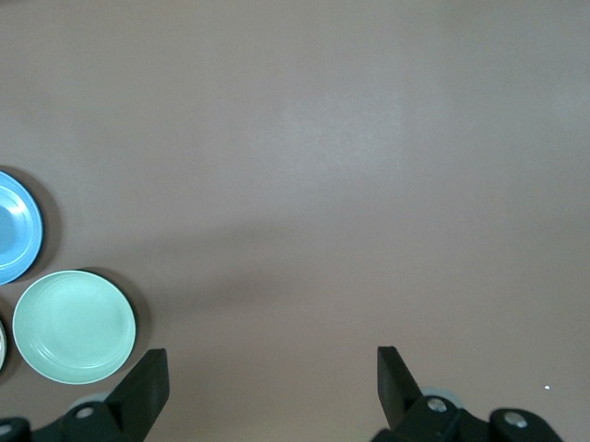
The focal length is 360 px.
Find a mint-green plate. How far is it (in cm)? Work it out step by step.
Location: (75, 321)
Endpoints: (13, 327), (135, 327)
Span in pixels = 135 - 13 = 122 px
Physical span: about 19.4 cm
Distance from the camera = focal length * physical span / span in pixels = 360 * 19.4 / 122 = 57.2 cm
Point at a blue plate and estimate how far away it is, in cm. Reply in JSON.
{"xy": [21, 223], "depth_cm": 57.2}
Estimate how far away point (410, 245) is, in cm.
61.7
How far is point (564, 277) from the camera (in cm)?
63.5
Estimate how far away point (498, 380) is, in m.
0.655
